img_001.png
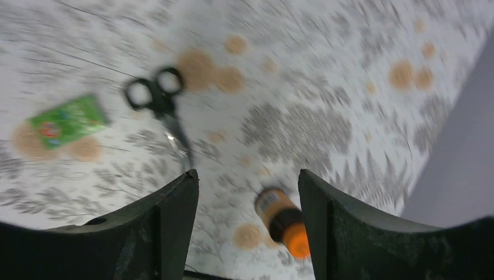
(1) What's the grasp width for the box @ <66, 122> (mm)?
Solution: ~36 mm.
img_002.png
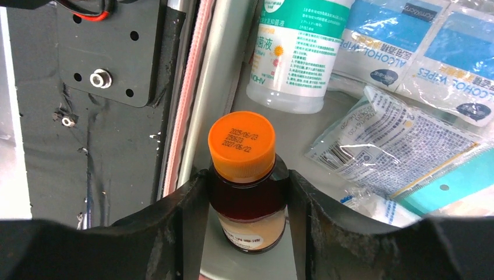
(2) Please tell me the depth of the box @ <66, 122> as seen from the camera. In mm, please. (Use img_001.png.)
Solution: ~240 mm.
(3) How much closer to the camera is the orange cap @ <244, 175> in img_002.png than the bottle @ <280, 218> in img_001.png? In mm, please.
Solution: 155 mm.
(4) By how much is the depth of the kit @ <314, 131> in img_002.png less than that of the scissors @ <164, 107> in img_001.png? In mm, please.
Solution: 87 mm.
